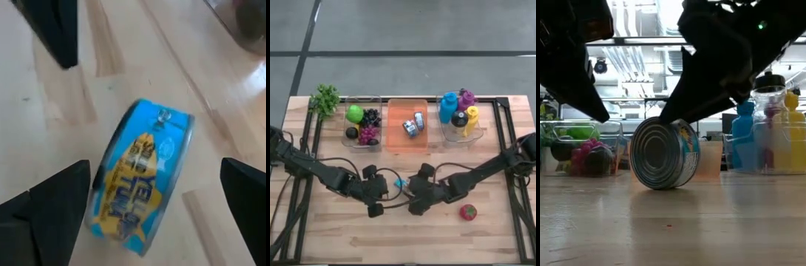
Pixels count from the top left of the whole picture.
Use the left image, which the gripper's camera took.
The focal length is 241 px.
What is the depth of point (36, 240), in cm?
6.0
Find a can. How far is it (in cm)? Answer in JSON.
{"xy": [139, 177], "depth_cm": 10.3}
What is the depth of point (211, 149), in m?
0.205
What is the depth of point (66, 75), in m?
0.230
